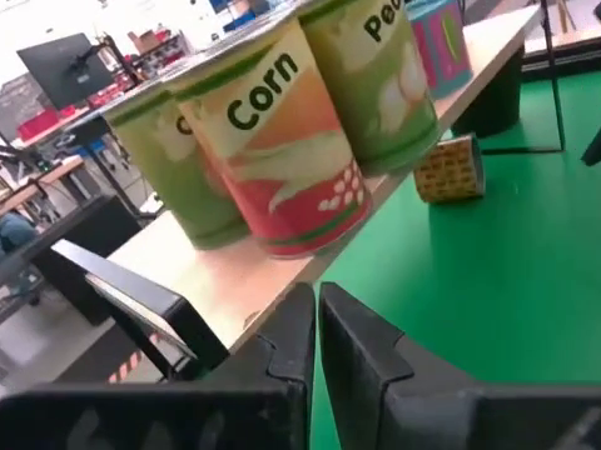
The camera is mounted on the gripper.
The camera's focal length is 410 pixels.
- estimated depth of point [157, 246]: 27.4 centimeters
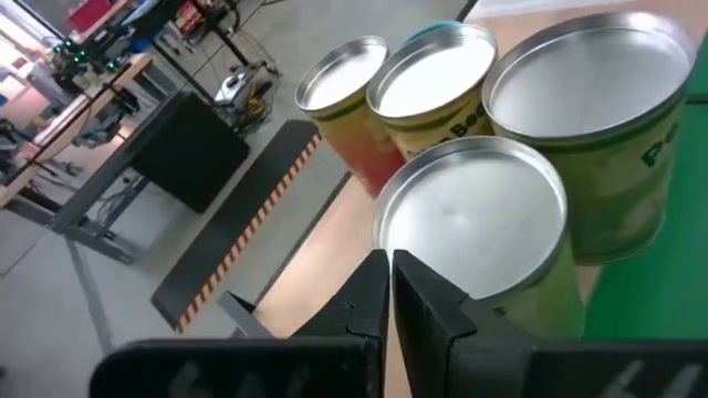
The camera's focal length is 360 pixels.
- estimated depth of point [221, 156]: 231.7 centimeters
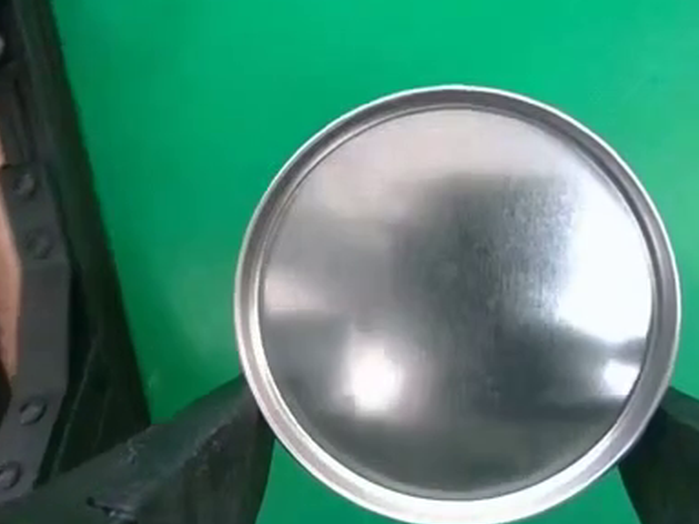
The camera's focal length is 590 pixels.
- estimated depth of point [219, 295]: 20.2 centimeters
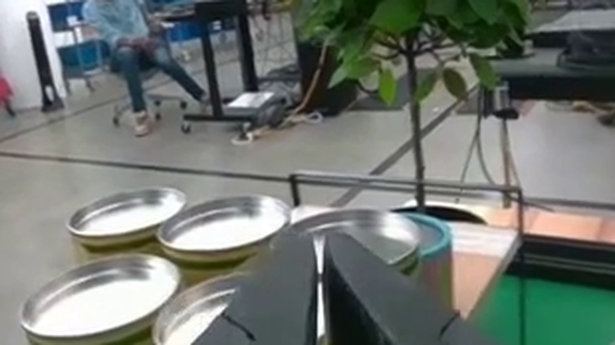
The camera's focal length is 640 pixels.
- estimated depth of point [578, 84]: 102.1 centimeters
